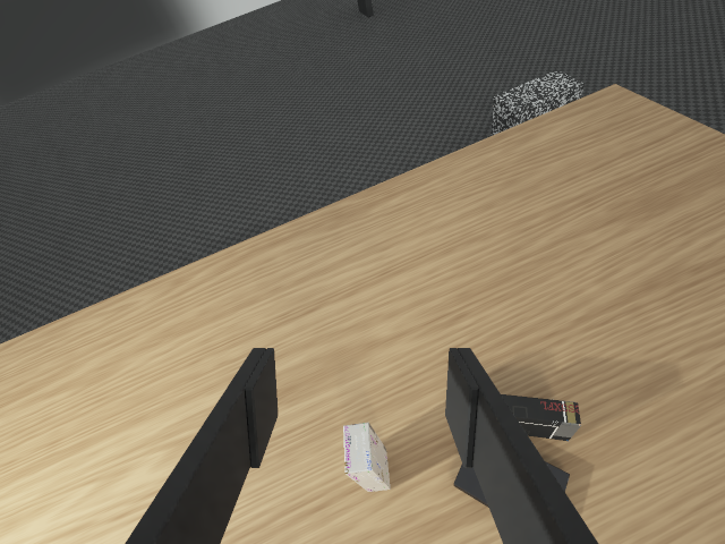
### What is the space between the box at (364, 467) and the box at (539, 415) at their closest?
9.8 cm

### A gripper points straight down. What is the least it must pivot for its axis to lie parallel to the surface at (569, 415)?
90°

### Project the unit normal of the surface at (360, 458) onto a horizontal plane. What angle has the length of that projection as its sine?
0°

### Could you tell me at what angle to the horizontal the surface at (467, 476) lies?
0°

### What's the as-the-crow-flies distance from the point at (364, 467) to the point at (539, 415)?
14.8 cm

